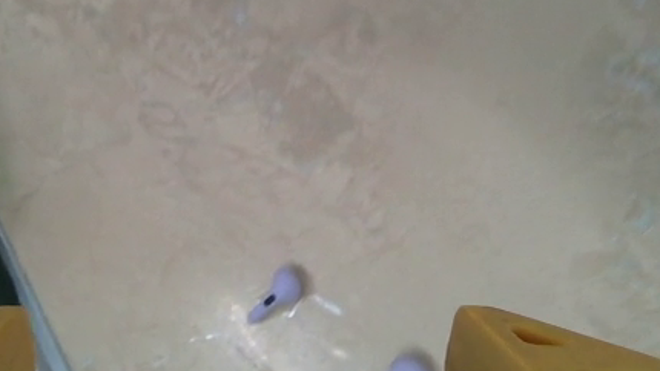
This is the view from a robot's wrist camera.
<question>Before grasping the purple earbud located at (286,288), should you move the gripper right?</question>
<answer>Yes</answer>
<question>If we only count the gripper's forward direction, how far is the purple earbud located at (286,288) from the fingertips? Roughly is fine. Write numbers in words.</question>
<answer>One hundred fifty-two millimetres</answer>
